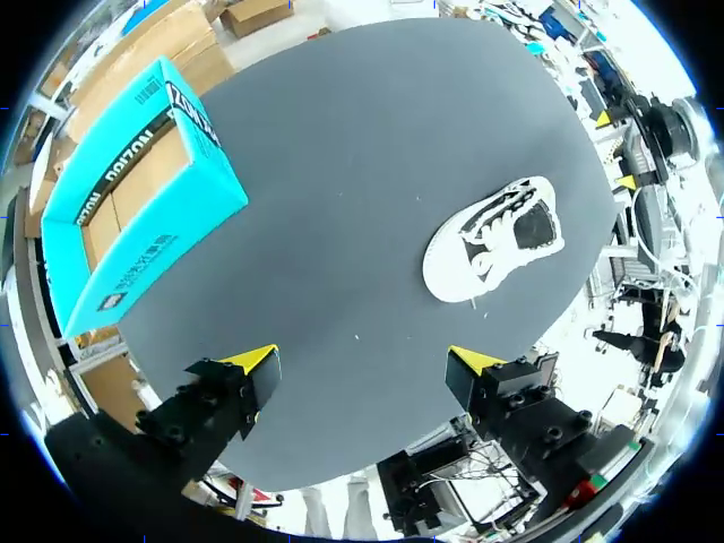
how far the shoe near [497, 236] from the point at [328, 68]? 35.3 cm
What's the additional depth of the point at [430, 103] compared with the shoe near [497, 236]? 6.4 cm
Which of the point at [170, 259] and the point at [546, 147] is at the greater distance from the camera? the point at [546, 147]
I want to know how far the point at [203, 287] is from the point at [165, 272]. 7.5 cm
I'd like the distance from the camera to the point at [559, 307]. 35.0 cm
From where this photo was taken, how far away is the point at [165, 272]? 26.1 cm
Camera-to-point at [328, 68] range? 28.2 cm
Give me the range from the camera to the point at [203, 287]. 27.1 cm
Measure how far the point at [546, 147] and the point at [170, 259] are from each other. 68.3 cm
